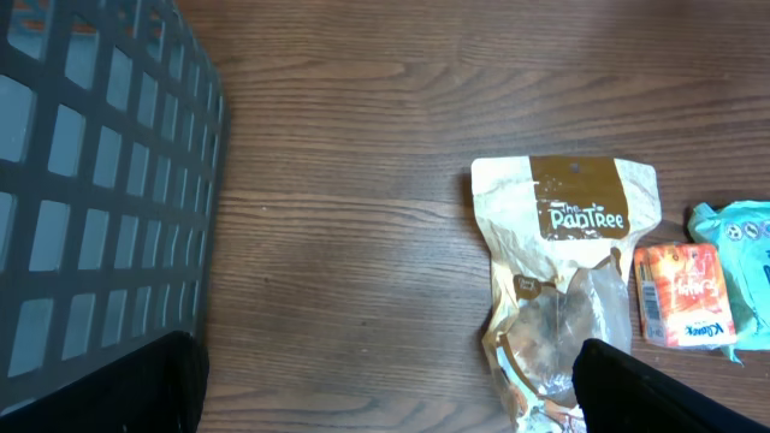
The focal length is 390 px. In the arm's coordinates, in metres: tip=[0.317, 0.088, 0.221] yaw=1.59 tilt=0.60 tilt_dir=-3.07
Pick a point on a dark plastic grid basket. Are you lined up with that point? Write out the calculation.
Dark plastic grid basket: pixel (116, 116)
Spot straight below the gripper: (393, 298)
Error right in the picture ≈ -0.125 m
Error up in the picture ≈ 0.088 m
Picture right, in the arm's axes = (cos(yaw), sin(yaw)) = (cos(1.59), sin(1.59)) = (-0.019, 1.000)
Picture up, in the arm's axes = (-sin(yaw), cos(yaw)) = (-1.000, -0.019)
Move = error right × picture right + error up × picture up = -0.125 × (-0.019, 1.000) + 0.088 × (-1.000, -0.019) = (-0.086, -0.127) m
New position = tip + move = (0.317, 0.088) + (-0.086, -0.127) = (0.231, -0.039) m
Length of the move = √((-0.086)² + (-0.127)²) = 0.153 m
Lined up (within 0.02 m)? 0.153 ≥ 0.02, so no
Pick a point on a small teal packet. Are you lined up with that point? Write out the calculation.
Small teal packet: pixel (734, 227)
Spot straight below the gripper: (393, 298)
Error right in the picture ≈ 0.263 m
Error up in the picture ≈ 0.058 m
Picture right, in the arm's axes = (cos(yaw), sin(yaw)) = (cos(1.59), sin(1.59)) = (-0.019, 1.000)
Picture up, in the arm's axes = (-sin(yaw), cos(yaw)) = (-1.000, -0.019)
Move = error right × picture right + error up × picture up = 0.263 × (-0.019, 1.000) + 0.058 × (-1.000, -0.019) = (-0.063, 0.262) m
New position = tip + move = (0.317, 0.088) + (-0.063, 0.262) = (0.254, 0.350) m
Length of the move = √((-0.063)² + 0.262²) = 0.269 m
Lined up (within 0.02 m)? 0.269 ≥ 0.02, so no
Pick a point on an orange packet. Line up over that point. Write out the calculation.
Orange packet: pixel (680, 278)
Spot straight below the gripper: (393, 298)
Error right in the picture ≈ 0.215 m
Error up in the picture ≈ 0.019 m
Picture right, in the arm's axes = (cos(yaw), sin(yaw)) = (cos(1.59), sin(1.59)) = (-0.019, 1.000)
Picture up, in the arm's axes = (-sin(yaw), cos(yaw)) = (-1.000, -0.019)
Move = error right × picture right + error up × picture up = 0.215 × (-0.019, 1.000) + 0.019 × (-1.000, -0.019) = (-0.023, 0.215) m
New position = tip + move = (0.317, 0.088) + (-0.023, 0.215) = (0.294, 0.303) m
Length of the move = √((-0.023)² + 0.215²) = 0.216 m
Lined up to begin with (within 0.02 m)? 0.216 ≥ 0.02, so no
